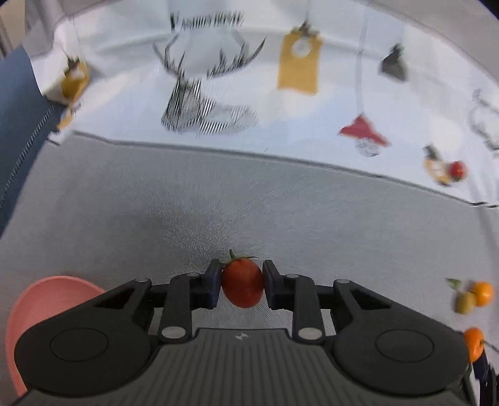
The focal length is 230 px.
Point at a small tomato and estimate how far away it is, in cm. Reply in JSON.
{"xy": [243, 285], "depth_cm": 13.2}
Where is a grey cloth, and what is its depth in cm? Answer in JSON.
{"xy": [280, 203], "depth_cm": 23.1}
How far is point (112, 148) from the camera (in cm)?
25.5
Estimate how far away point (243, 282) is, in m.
0.13
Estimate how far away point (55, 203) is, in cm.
21.0
